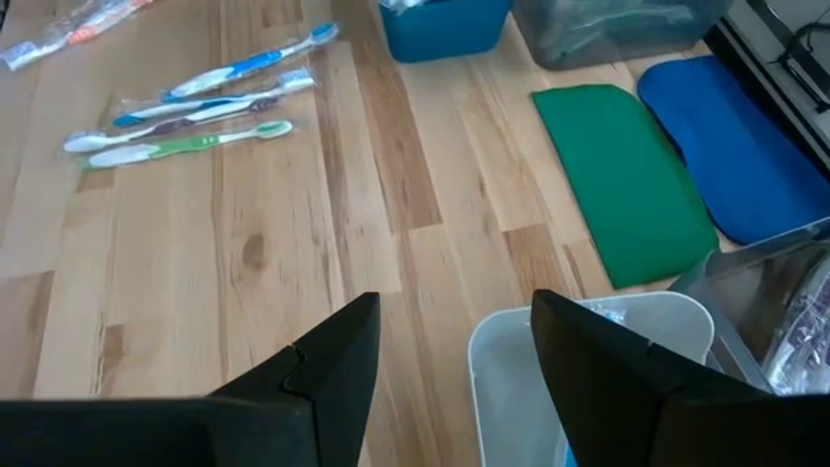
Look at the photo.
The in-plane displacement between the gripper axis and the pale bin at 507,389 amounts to 5 centimetres to the right and 15 centimetres down.
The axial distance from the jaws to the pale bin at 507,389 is 14 centimetres.
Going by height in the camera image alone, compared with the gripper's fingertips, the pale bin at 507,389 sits lower.
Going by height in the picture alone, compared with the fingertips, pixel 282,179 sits higher.
